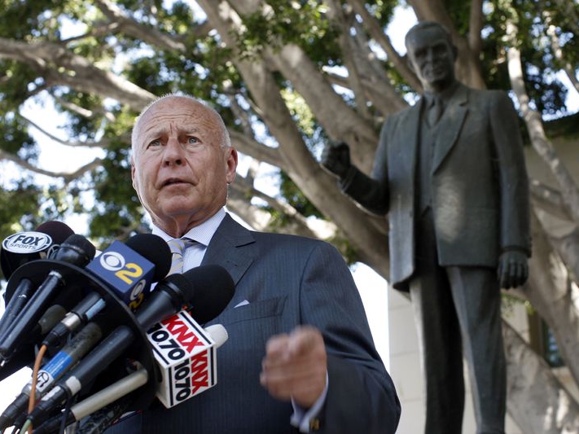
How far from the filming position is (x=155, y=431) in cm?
258

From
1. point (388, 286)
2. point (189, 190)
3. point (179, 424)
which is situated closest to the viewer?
point (179, 424)

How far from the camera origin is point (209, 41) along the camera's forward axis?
12.7 meters

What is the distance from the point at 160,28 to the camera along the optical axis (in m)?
15.2

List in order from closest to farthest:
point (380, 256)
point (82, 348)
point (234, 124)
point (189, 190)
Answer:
point (82, 348) < point (189, 190) < point (380, 256) < point (234, 124)

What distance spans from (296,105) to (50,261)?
12854 millimetres

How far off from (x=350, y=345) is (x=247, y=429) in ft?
1.02

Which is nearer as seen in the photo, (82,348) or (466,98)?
(82,348)

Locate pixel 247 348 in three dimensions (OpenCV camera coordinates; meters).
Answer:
(-0.10, 0.32, 2.71)

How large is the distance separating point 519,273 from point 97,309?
474 cm

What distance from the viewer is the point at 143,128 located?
329cm

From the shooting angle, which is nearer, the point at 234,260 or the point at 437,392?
the point at 234,260

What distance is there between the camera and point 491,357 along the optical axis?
21.1 feet

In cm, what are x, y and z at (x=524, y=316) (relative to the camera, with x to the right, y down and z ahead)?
(361, 153, 1713)

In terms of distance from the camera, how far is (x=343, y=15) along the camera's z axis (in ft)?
39.8

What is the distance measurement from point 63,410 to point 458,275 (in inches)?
192

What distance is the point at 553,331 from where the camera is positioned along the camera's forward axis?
10.2 meters

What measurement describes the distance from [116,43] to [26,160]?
2.15m

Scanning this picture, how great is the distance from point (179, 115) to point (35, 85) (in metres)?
11.6

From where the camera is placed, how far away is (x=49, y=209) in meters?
15.2

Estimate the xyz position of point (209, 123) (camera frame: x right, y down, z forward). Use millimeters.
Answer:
(-232, -273, 3253)

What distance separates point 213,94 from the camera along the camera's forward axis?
13.9m

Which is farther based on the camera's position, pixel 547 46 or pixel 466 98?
pixel 547 46
